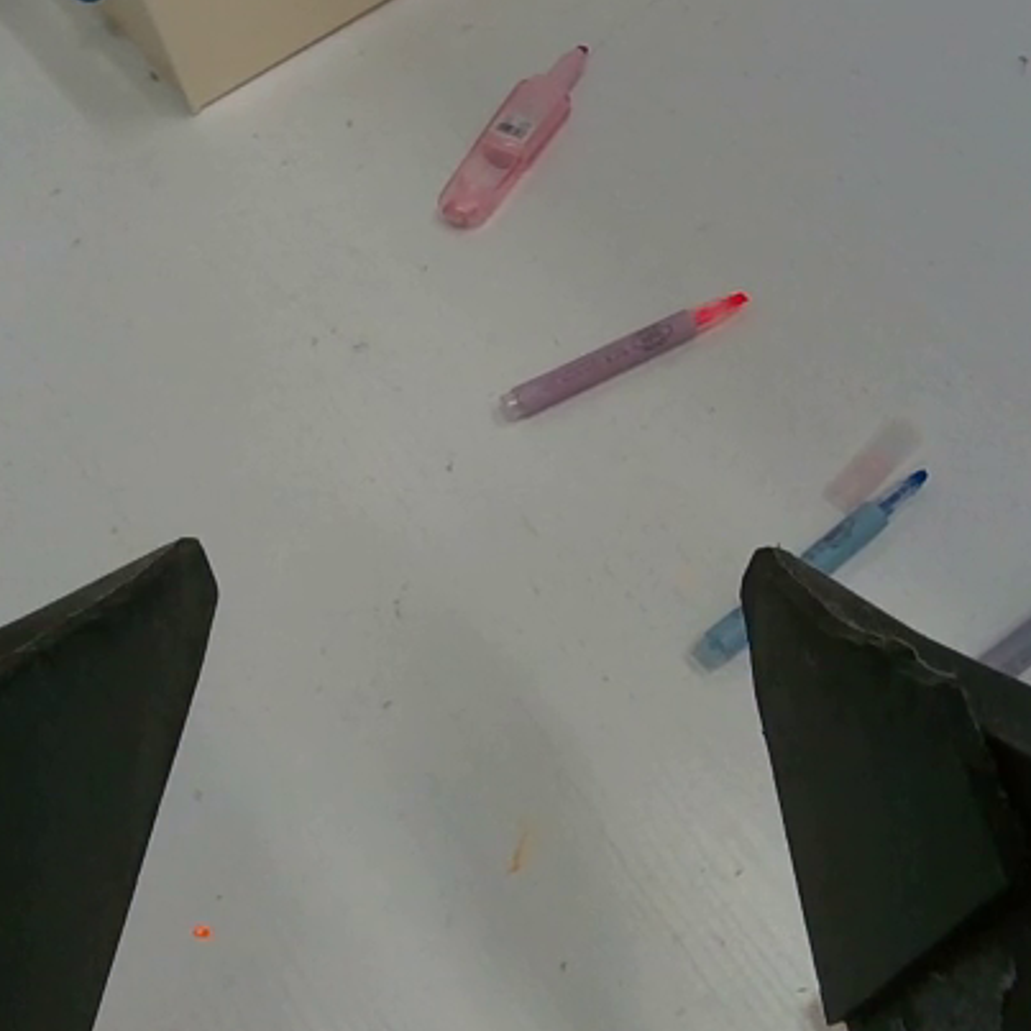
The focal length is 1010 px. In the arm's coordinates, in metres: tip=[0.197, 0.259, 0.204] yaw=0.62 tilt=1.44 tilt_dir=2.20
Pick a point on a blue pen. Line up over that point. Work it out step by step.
Blue pen: at (855, 533)
Where the gripper would land: (531, 829)
Error right in the picture ≈ 0.111 m
Error up in the picture ≈ 0.094 m
Picture right, in the arm's axes = (cos(yaw), sin(yaw)) = (cos(0.62), sin(0.62)) = (0.814, 0.581)
Picture up, in the arm's axes = (-sin(yaw), cos(yaw)) = (-0.581, 0.814)
Move = error right · picture right + error up · picture up = 0.111 · (0.814, 0.581) + 0.094 · (-0.581, 0.814) = (0.036, 0.141) m
Target = tip + move = (0.197, 0.259) + (0.036, 0.141) = (0.233, 0.400) m
Length of the move = √(0.036² + 0.141²) = 0.146 m
Lined up already (within 0.02 m)? 0.146 ≥ 0.02, so no
